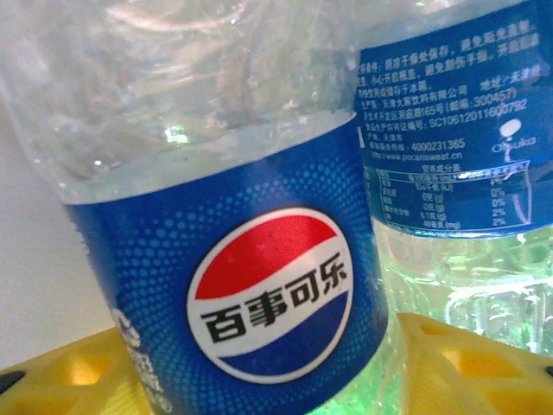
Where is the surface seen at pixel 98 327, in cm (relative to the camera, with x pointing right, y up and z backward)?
(-4.9, -3.3, -9.3)

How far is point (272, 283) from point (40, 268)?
0.210ft

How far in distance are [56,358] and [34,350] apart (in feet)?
0.084

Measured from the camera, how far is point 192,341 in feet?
0.178

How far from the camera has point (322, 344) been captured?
60mm

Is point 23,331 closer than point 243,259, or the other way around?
point 243,259

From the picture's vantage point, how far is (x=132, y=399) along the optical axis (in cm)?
6.8

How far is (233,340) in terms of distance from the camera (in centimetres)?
5.5

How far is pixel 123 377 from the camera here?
6.5cm

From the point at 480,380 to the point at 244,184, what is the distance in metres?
0.054

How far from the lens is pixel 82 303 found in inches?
3.51

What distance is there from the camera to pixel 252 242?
5.2 centimetres

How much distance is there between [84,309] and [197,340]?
5.3 cm

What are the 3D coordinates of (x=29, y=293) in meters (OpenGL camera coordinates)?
(-0.061, -0.021, -0.083)

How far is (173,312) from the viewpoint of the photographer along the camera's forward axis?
5.3 cm

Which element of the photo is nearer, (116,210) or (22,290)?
(116,210)

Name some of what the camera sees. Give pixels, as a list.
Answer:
- clear blue-labelled cola bottle (259, 259)
